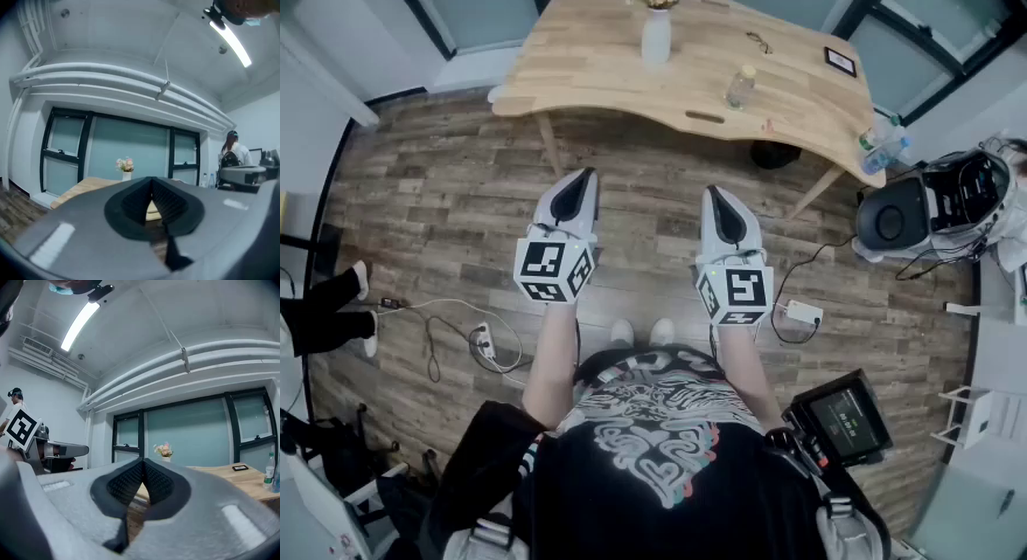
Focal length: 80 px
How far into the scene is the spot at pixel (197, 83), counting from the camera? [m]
1.93 m
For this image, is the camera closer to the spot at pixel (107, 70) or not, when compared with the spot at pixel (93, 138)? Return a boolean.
true
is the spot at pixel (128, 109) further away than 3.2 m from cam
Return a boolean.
false
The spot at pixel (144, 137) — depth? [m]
1.67 m
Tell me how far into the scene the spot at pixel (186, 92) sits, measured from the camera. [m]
0.98 m
